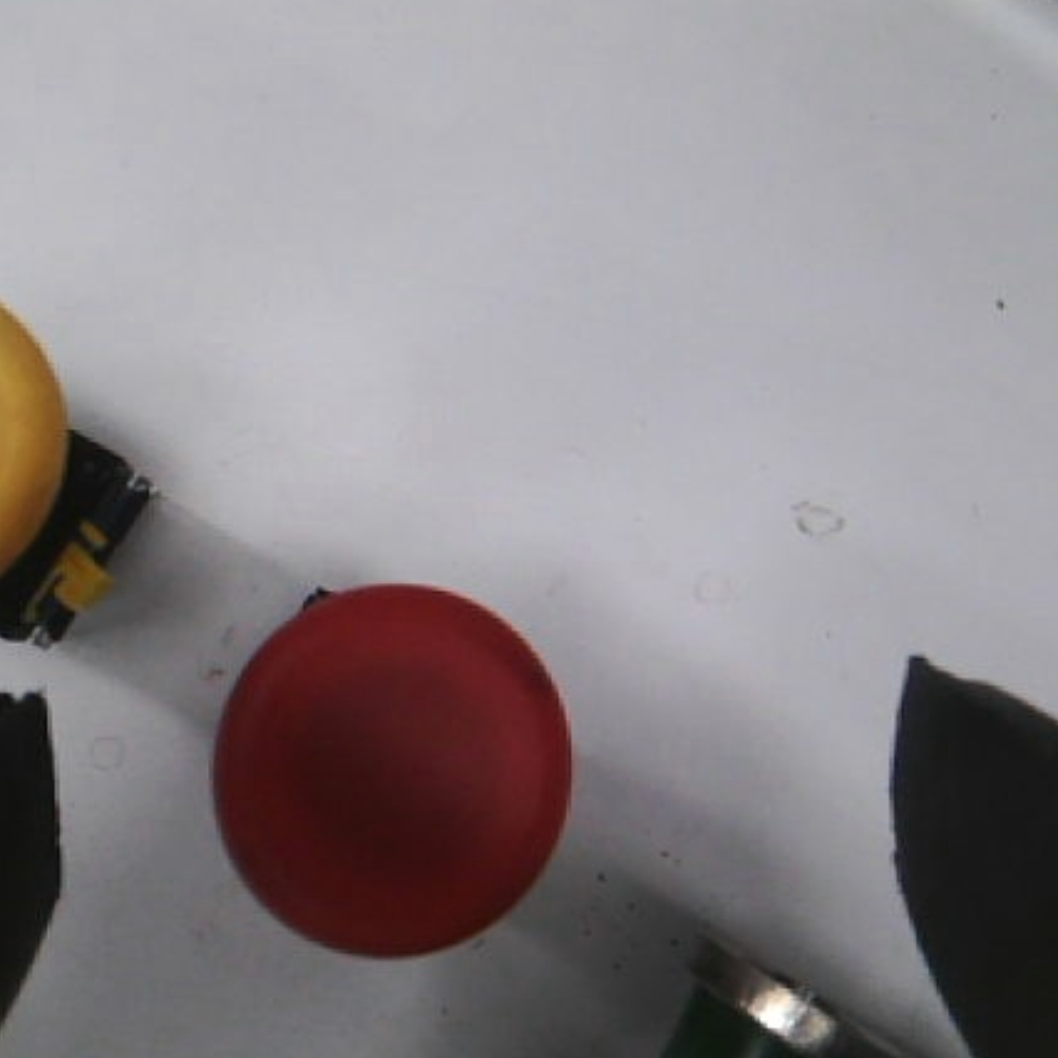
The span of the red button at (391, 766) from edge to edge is 4 cm.
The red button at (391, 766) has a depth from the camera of 13 cm.
